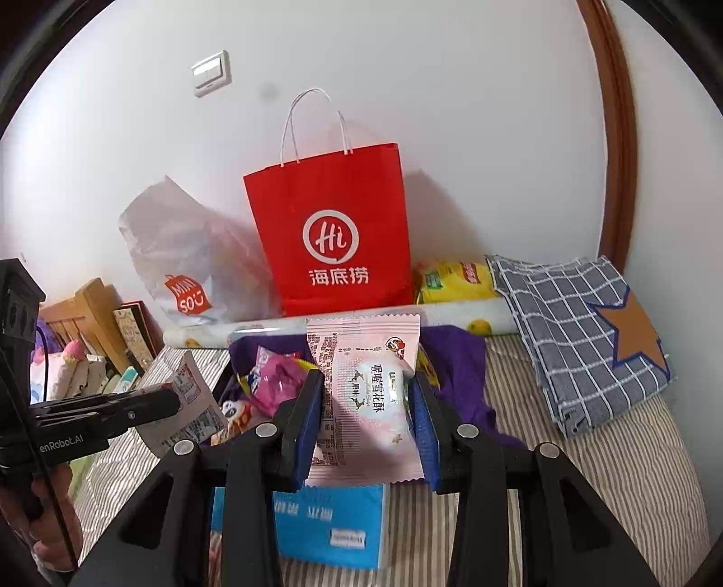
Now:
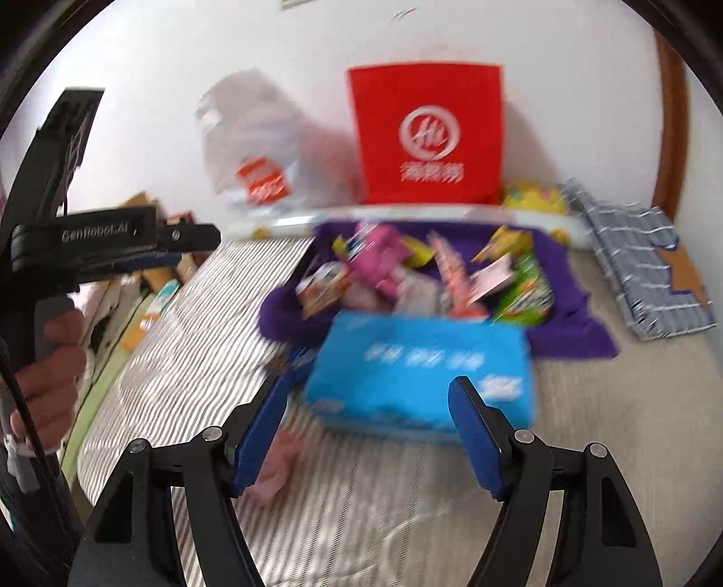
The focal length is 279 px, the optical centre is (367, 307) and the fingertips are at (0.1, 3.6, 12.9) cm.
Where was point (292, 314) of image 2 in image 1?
[204, 445]
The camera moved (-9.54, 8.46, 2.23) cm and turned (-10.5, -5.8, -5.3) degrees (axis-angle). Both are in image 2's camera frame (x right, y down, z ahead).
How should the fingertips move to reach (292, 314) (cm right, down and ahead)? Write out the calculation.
In image 1: (204, 445)
Lens distortion: too large to triangulate
Depth by eye ≈ 26.8 cm
Right of the camera ≈ -7.4 cm
Down from the camera ≈ 0.7 cm
From the fingertips = (right, down, depth) - fingertips = (-7.4, 0.7, 26.8) - (0.1, 3.6, 12.9) = (-7.5, -2.9, 13.9) cm
Between the fingers? no
